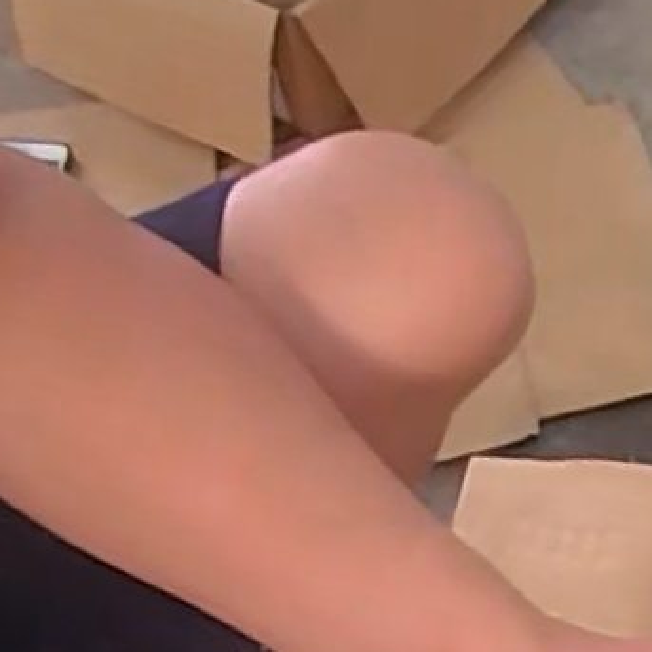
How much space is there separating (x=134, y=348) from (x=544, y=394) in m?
0.518

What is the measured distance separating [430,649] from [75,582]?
206 millimetres

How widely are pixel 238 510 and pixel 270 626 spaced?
36 millimetres

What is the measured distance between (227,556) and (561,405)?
0.529m

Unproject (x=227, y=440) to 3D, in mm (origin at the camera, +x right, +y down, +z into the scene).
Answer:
(-28, 34, 398)

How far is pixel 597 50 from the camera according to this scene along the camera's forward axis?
105.4 cm

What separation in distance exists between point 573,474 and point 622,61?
433mm

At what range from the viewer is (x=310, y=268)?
48.1cm

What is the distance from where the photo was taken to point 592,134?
1.044 meters

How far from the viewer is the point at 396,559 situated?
0.367 meters

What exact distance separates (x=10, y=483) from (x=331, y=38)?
0.742 meters

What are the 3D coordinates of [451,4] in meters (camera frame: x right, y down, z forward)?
(0.104, -0.266, 1.092)

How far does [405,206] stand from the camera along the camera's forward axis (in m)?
0.490

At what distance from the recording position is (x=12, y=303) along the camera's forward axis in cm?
41.5

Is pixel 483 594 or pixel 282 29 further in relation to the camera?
pixel 282 29

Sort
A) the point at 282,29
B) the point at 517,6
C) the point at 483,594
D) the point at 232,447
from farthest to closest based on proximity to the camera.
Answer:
the point at 517,6 > the point at 282,29 > the point at 232,447 > the point at 483,594

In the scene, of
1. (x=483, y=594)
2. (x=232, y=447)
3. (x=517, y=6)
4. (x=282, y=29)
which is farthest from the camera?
(x=517, y=6)

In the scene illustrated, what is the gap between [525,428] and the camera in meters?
0.882

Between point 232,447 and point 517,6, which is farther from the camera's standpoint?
point 517,6

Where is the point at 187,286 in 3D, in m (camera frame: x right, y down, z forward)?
(-0.044, -0.013, 0.434)

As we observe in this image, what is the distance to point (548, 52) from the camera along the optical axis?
1067 mm

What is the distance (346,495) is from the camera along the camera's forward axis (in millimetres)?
382

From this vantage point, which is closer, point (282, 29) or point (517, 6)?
point (282, 29)
